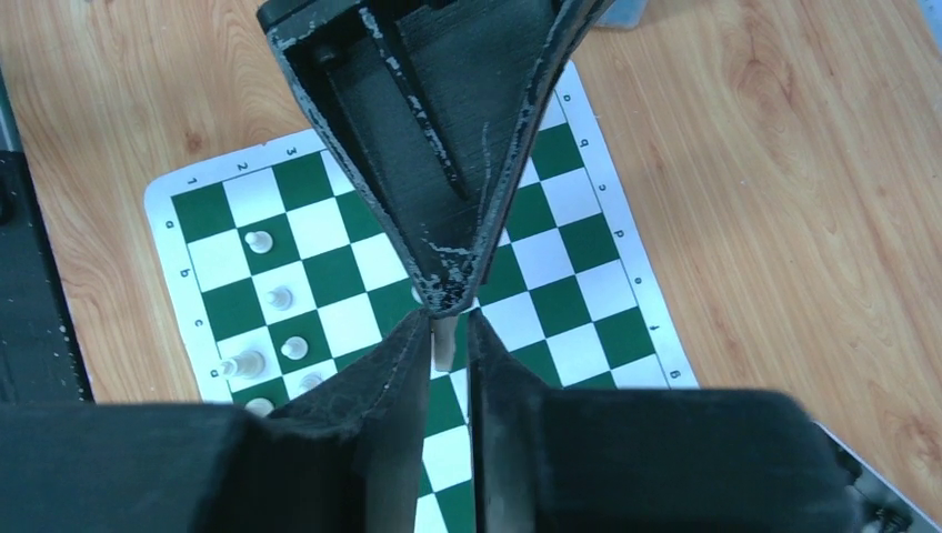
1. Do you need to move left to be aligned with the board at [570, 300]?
No.
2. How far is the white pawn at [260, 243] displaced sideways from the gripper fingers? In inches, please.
5.5 to the left
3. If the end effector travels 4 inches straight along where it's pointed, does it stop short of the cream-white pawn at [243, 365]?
No.
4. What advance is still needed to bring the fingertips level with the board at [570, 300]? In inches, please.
4.8
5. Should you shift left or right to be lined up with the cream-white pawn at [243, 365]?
left
